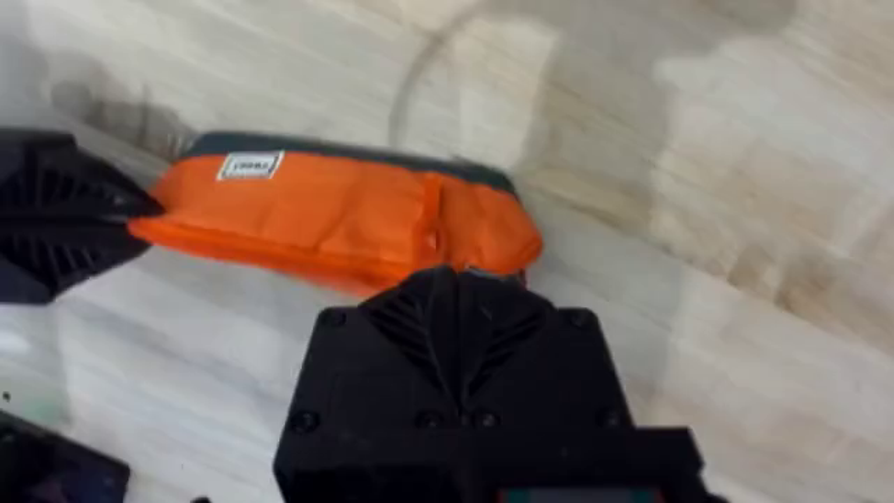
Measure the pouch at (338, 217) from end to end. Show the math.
True size ~ 22.1 cm
Edges: (153, 190), (540, 247)
Apparent size = sqrt((540 - 153)**2 + (247 - 190)**2) = 391 px
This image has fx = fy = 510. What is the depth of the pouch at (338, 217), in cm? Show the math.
Depth = focal length * true size / apparent size = 510 * 22.1 / 391 = 28.8 cm
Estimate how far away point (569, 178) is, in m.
0.32
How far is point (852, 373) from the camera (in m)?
0.35
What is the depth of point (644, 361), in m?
0.36
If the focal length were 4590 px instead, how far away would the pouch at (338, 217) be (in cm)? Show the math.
Depth = focal length * true size / apparent size = 4590 * 22.1 / 391 = 259.4 cm
